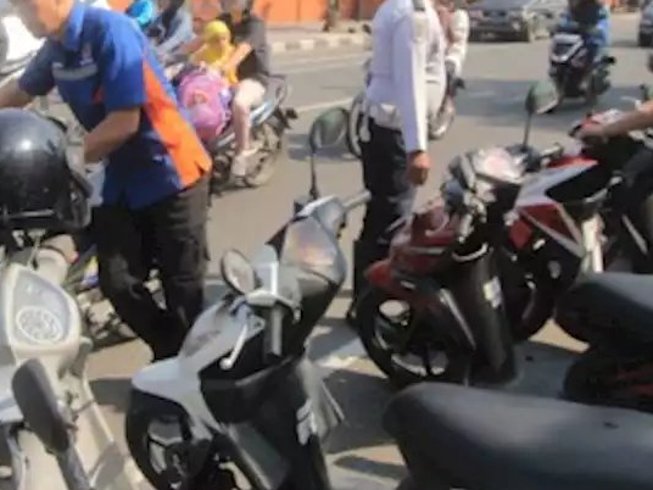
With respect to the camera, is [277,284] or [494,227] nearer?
[277,284]

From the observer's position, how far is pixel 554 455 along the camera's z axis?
1.90 m

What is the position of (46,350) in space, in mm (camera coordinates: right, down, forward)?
(-583, 220, 1928)

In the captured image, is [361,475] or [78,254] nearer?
[361,475]

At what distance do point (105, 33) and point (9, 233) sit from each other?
1064 mm

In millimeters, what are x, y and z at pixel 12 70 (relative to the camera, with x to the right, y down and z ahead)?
(-3626, -2019, 10492)

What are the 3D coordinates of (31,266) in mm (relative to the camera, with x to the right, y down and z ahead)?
(-707, 52, 2201)

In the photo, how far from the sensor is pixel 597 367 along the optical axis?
2940 millimetres

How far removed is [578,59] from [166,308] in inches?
359

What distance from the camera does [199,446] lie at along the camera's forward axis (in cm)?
273

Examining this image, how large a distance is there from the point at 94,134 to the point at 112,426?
1142 millimetres

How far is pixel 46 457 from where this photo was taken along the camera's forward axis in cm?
198

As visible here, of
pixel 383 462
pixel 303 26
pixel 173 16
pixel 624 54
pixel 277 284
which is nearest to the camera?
pixel 277 284

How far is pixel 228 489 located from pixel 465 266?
128cm

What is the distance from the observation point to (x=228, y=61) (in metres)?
7.03

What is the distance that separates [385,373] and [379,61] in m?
1.37

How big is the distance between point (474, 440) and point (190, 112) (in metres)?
4.97

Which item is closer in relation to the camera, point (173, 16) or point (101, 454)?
point (101, 454)

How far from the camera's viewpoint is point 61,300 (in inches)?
81.4

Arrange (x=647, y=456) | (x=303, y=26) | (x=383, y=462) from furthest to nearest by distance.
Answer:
(x=303, y=26), (x=383, y=462), (x=647, y=456)

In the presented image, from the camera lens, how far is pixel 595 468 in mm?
1882

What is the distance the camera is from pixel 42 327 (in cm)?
196

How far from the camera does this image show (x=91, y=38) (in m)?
3.10
